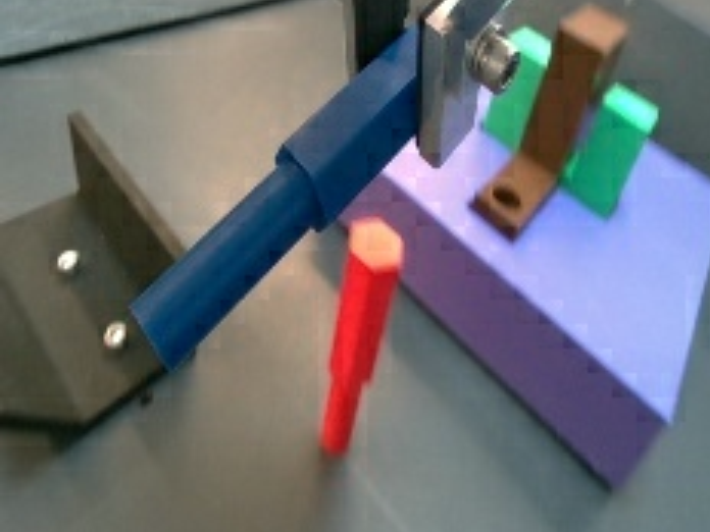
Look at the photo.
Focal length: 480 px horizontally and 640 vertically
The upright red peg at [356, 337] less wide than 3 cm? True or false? True.
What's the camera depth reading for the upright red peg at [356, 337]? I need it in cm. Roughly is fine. 19 cm.
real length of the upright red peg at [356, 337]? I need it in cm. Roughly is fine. 10 cm.
